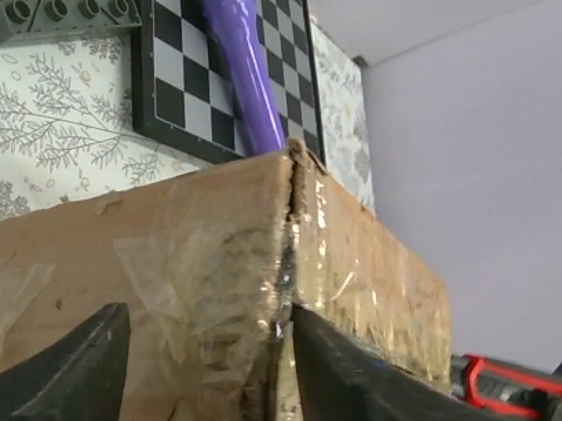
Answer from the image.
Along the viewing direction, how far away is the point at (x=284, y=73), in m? About 0.636 metres from the camera.
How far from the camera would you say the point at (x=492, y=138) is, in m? The camera is 0.854 metres from the point at (x=492, y=138).
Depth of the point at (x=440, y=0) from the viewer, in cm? Its depth is about 84.7 centimetres.
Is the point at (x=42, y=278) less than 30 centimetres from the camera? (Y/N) Y
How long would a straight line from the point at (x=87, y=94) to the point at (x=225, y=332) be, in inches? Estimated: 12.0 inches.
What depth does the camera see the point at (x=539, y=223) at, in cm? About 79.5 centimetres.
